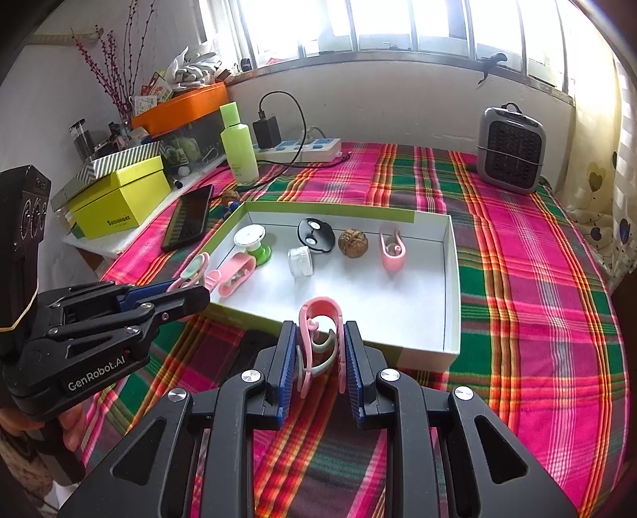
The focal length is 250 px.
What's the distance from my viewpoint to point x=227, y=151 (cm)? 36.9 cm
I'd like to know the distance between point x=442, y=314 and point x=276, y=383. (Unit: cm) 15.7 cm
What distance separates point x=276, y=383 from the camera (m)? 0.075 m
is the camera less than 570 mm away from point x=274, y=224 Yes
